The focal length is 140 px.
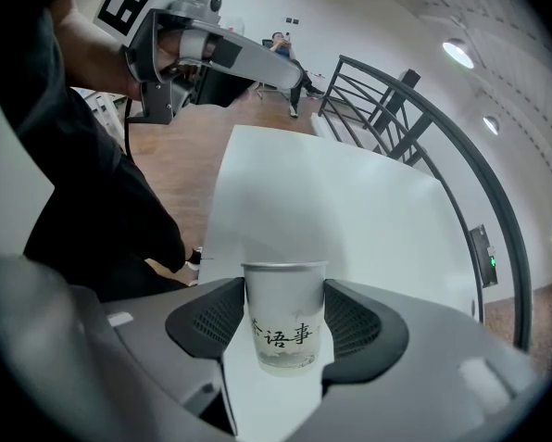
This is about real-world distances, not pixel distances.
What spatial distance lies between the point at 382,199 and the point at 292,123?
6.520ft

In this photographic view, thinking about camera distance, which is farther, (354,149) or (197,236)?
(197,236)

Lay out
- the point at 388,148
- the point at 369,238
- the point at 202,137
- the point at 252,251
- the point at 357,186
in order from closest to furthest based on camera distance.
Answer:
the point at 252,251
the point at 369,238
the point at 357,186
the point at 388,148
the point at 202,137

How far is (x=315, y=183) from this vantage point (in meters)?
0.228

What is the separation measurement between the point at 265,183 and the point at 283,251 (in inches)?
4.30

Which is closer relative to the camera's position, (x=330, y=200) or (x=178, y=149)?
(x=330, y=200)

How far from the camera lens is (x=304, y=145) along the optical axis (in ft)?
0.852

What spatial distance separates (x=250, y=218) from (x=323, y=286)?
0.128 meters

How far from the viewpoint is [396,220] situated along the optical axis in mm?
226

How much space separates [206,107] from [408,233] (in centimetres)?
259.0

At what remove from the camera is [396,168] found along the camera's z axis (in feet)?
0.977

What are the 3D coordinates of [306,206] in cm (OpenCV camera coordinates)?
(4.6, -2.3, 21.0)

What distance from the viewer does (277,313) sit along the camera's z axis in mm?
95

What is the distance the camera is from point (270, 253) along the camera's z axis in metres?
0.178

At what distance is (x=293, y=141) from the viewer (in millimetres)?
259

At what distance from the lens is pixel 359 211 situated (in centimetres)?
21.9

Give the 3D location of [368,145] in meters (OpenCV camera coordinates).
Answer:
(1.501, -1.231, 1.827)

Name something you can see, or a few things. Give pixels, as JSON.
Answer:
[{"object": "cup", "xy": [284, 334]}]
